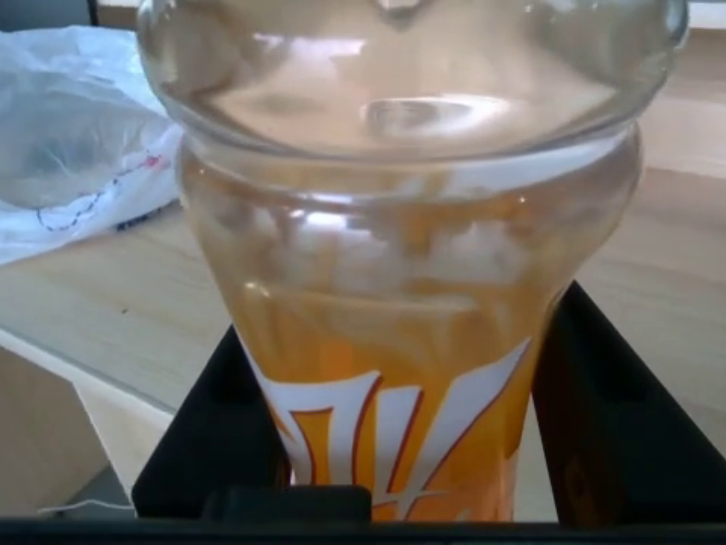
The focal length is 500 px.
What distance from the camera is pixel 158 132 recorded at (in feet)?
2.046

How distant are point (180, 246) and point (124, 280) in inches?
2.31

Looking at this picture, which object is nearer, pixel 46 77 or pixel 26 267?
pixel 26 267

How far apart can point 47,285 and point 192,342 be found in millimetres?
164

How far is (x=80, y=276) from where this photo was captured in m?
0.425

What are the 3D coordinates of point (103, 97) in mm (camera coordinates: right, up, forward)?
(-310, 209, 597)

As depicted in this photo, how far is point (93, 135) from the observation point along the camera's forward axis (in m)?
0.626

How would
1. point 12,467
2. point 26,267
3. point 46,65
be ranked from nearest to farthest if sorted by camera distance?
point 26,267
point 46,65
point 12,467

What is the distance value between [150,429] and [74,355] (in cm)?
9.3

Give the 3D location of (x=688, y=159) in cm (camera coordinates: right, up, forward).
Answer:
(35.5, 12.3, 53.1)

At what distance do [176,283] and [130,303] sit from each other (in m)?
0.037

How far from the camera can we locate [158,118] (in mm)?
610

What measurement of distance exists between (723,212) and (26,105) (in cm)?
74.9

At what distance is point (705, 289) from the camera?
0.364 meters

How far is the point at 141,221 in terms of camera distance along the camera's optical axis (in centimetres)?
49.7

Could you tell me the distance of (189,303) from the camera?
1.266ft

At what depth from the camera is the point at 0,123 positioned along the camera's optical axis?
57.5cm

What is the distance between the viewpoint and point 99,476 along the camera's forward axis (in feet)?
4.348

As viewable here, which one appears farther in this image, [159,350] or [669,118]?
[669,118]

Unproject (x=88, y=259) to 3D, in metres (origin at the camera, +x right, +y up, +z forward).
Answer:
(-0.245, 0.011, 0.447)

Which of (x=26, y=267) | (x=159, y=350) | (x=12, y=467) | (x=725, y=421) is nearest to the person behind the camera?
(x=725, y=421)

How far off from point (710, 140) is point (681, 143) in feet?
0.086

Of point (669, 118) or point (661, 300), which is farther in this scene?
point (669, 118)
